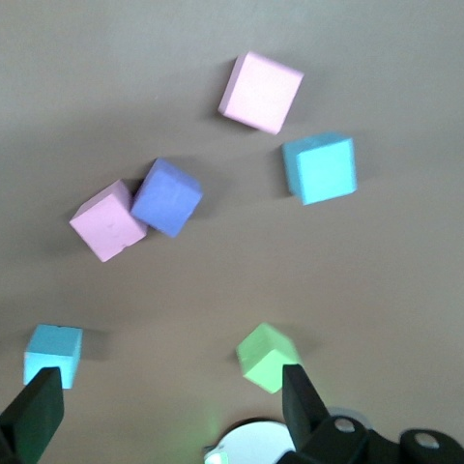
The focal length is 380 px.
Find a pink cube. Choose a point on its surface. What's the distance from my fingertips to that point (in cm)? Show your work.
Where the fingertips would meet: at (173, 369), depth ≈ 16.4 cm
Pink cube: at (106, 220), depth ≈ 41.4 cm
Ahead = object depth − fingertip depth = 41.4 − 16.4 = 25.0 cm
Right of the fingertips ≈ -9.1 cm
Down from the fingertips ≈ -7.4 cm
Straight-line distance = √(ahead² + right² + down²) = √(25.0² + (-9.1)² + (-7.4)²) = 27.6 cm
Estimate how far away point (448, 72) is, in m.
0.428
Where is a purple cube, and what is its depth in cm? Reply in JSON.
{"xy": [166, 196], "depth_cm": 40.9}
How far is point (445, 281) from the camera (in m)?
0.548
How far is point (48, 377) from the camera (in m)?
0.137
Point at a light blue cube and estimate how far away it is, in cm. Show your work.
Position in the image: (318, 167)
Edges: (285, 176), (354, 159)
Apparent size = √((354 − 285)² + (176 − 159)²) = 71 px
Actual size ≈ 8.1 cm
Depth = focal length × actual size / apparent size = 380 × 8.1 / 71 = 43.4 cm
